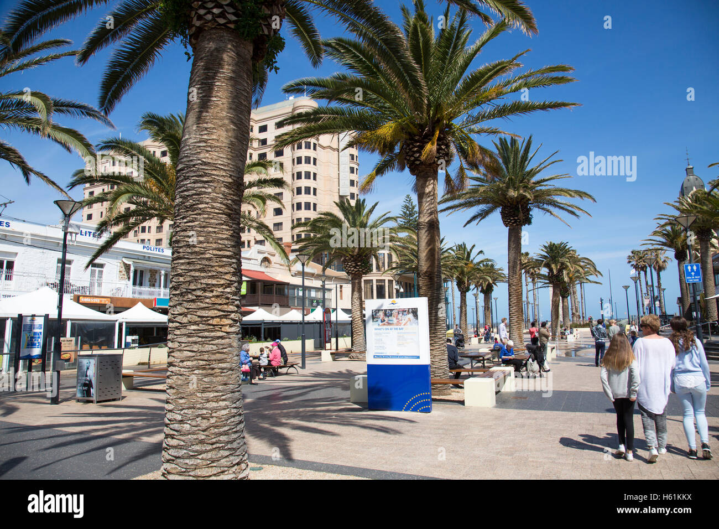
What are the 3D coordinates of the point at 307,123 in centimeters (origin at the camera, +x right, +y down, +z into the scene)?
(-151, -407, 1312)

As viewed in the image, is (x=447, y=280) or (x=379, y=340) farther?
(x=447, y=280)

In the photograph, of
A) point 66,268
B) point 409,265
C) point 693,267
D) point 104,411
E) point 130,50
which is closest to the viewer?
point 130,50

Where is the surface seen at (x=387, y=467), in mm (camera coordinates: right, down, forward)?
(351, 2500, 5594)

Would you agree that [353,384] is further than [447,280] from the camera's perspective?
No

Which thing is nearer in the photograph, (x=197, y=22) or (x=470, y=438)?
(x=197, y=22)

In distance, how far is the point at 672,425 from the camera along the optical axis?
746 cm

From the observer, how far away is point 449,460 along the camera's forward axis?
5.85m

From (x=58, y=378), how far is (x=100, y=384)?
0.94 metres

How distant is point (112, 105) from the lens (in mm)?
9406

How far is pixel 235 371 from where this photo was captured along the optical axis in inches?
191

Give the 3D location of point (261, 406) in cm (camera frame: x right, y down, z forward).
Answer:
(-226, 328, 1045)

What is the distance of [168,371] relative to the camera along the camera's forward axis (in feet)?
15.2

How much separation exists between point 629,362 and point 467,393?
4.92 meters

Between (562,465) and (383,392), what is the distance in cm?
477

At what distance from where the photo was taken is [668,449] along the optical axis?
20.0 ft

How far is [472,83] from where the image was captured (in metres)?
11.6

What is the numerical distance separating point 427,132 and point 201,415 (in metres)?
9.54

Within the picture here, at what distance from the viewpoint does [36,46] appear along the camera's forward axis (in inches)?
447

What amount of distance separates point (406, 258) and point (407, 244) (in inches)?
349

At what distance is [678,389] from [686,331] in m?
0.77

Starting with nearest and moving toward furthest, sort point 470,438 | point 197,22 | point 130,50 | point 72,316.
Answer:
point 197,22, point 470,438, point 130,50, point 72,316

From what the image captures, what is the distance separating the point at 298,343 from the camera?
119ft
